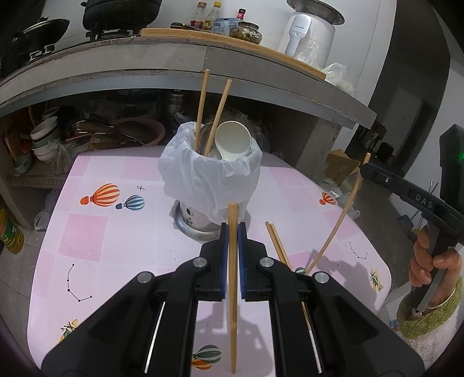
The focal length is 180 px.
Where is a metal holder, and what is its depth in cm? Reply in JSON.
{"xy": [189, 231], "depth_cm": 30.2}
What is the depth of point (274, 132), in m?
0.74
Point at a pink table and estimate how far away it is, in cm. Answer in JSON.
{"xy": [121, 232], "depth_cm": 26.5}
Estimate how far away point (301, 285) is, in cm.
6.9
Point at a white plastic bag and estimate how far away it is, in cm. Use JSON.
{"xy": [203, 182], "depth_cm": 21.4}
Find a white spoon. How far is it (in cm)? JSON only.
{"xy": [233, 140], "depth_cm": 26.3}
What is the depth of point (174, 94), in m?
0.69
